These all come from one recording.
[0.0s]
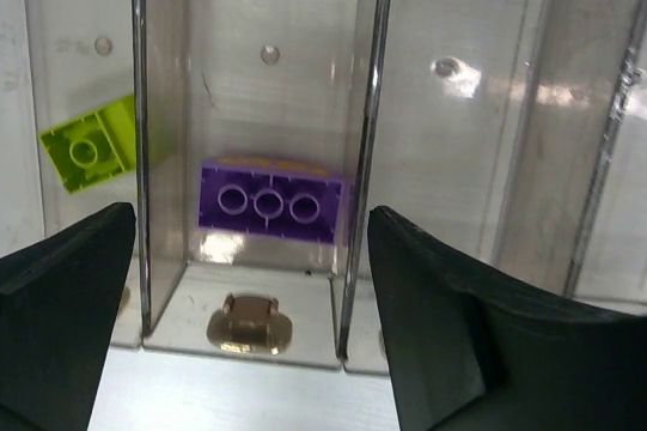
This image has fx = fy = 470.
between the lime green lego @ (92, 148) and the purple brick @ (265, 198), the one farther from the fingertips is the lime green lego.
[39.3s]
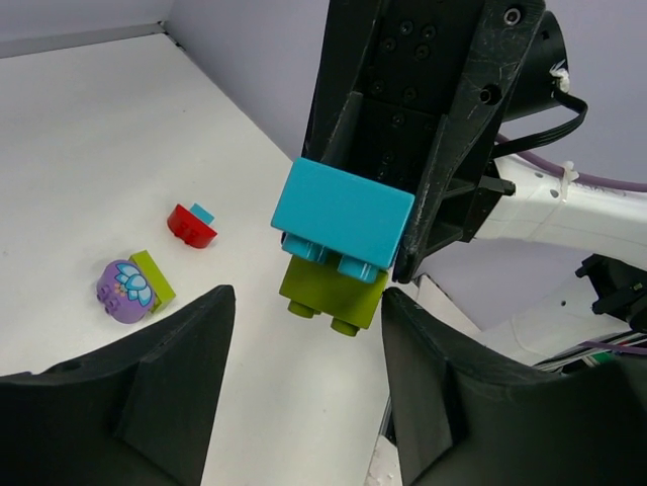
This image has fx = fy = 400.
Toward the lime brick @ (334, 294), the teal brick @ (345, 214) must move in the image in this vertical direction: down.
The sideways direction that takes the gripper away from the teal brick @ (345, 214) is left.
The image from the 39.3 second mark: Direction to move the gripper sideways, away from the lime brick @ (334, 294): left.
